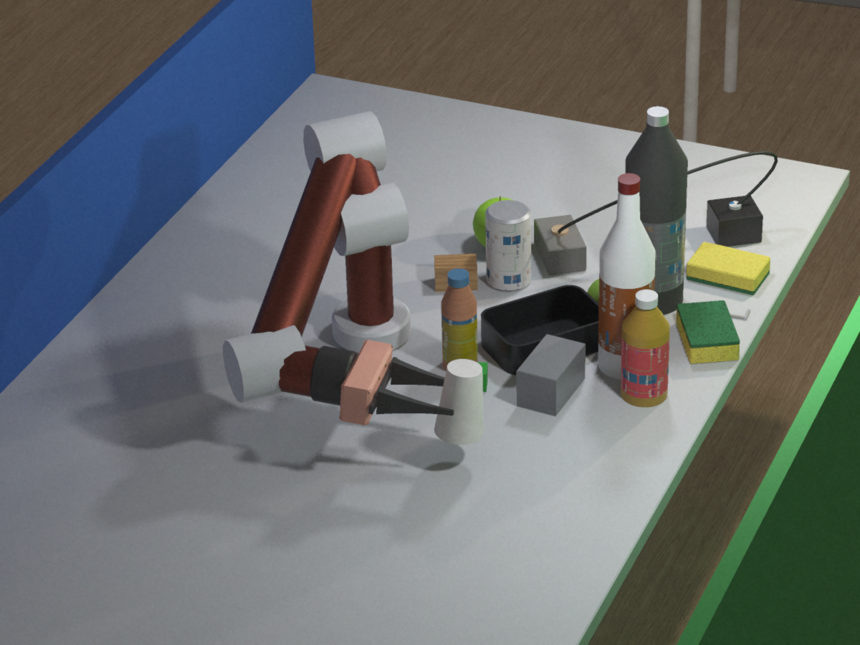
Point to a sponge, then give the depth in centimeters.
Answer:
(707, 332), 361.8 centimeters

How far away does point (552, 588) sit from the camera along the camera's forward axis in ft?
10.52

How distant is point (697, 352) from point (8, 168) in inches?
89.70

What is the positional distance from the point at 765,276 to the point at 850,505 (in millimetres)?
716

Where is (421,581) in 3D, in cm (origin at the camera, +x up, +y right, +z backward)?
(-32.5, -1.1, -322.3)

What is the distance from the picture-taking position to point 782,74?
18.785 ft

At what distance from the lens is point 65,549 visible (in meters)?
3.29

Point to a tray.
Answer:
(537, 319)

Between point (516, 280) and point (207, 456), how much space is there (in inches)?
22.85

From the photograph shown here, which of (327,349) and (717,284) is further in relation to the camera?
(717,284)

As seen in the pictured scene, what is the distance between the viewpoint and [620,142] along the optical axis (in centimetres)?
414.4

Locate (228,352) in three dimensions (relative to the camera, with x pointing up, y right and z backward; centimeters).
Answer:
(-3.9, -26.7, -341.4)

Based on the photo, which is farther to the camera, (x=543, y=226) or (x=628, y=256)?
(x=543, y=226)

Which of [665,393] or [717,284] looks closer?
[665,393]

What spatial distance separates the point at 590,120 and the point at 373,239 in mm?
2080

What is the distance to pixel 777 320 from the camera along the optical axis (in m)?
4.89

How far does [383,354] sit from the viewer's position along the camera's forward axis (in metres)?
3.42

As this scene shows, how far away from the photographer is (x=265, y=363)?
3387mm

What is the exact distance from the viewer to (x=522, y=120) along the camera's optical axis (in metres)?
4.21
